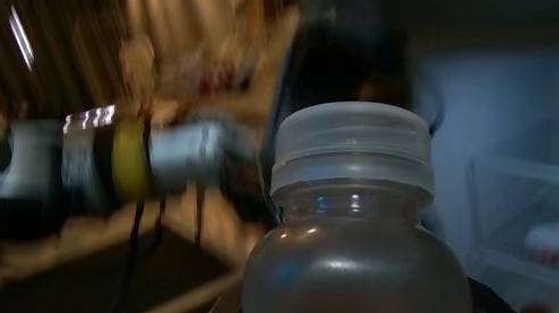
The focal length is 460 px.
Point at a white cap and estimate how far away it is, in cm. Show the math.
Position in the image: (343, 140)
Edge pixels: (277, 146), (429, 149)
Span in pixels = √((429 − 277)² + (149 − 146)²) = 152 px
Actual span ≈ 2.8 cm
Distance from the camera = focal length × actual span / span in pixels = 460 × 2.8 / 152 = 8.5 cm
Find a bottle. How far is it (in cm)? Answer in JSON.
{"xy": [358, 307], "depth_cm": 7.0}
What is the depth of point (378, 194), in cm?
7.6
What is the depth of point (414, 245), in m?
0.076
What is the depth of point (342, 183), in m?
0.076
